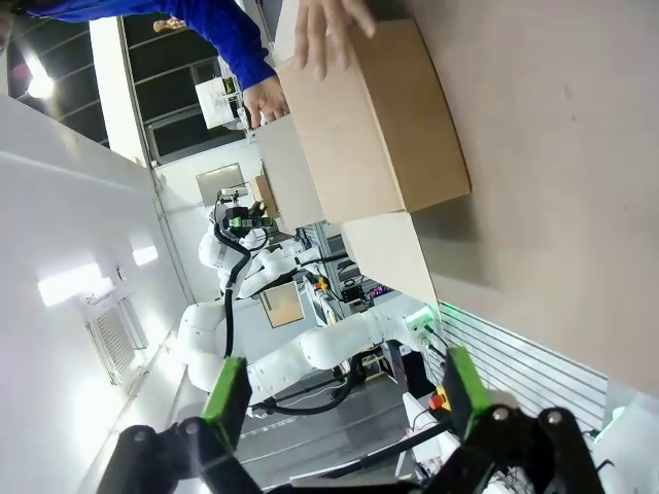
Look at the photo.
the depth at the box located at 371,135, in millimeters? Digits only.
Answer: 433
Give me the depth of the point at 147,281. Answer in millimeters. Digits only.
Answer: 4438
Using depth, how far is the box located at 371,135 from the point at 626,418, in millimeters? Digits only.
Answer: 522
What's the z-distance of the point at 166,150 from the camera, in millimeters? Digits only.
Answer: 5924
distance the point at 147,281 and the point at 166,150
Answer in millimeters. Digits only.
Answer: 2696
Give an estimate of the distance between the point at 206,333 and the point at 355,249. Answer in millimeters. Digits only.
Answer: 542
